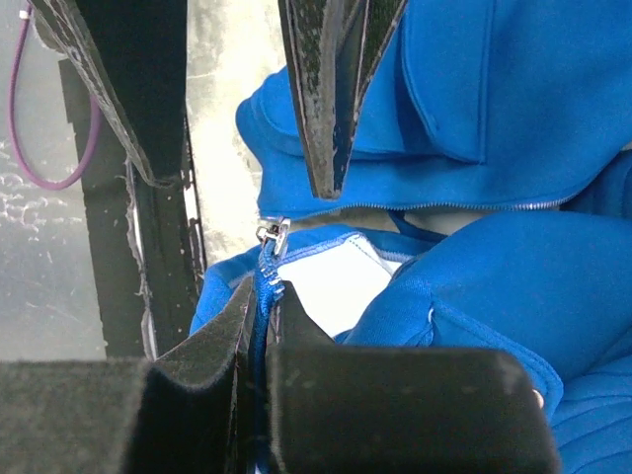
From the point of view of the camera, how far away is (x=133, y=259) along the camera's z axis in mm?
416

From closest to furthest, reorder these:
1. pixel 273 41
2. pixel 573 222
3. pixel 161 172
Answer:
pixel 161 172 < pixel 573 222 < pixel 273 41

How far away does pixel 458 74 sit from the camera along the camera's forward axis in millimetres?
330

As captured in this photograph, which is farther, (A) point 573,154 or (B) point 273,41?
(B) point 273,41

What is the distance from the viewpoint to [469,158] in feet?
1.089

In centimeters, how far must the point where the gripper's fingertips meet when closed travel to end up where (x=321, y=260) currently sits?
18.1

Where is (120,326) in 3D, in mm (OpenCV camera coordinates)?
(-197, 90, 418)

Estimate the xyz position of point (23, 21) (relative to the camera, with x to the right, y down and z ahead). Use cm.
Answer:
(-30.5, -22.5, 42.2)

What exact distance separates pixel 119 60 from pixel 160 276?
1.128ft

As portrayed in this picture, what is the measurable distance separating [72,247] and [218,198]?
16.3 cm

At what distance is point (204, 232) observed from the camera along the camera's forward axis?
0.414 metres

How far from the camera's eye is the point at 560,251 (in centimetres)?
28.9

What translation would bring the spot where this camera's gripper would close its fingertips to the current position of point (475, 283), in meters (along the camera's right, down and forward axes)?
(0.110, 0.010, 0.112)

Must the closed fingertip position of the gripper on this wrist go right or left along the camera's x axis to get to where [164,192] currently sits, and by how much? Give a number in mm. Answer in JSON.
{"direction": "left", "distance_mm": 135}

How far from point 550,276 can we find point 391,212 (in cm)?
13.9

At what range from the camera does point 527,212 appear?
29.5 cm

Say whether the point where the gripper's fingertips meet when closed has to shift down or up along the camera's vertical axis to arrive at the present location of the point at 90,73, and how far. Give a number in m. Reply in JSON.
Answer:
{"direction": "up", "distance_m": 0.057}

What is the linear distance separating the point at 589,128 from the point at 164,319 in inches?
15.20

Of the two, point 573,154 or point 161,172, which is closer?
point 161,172

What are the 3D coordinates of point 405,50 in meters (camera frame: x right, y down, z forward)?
(0.065, -0.137, 0.318)

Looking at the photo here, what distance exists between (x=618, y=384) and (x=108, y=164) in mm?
455

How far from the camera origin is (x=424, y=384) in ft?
0.107

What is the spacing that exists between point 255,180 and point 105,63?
31.4cm

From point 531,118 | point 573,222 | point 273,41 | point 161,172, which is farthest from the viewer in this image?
point 273,41

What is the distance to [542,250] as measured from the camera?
28.7 cm

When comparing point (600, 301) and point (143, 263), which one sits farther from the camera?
point (143, 263)

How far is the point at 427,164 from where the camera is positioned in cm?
35.0
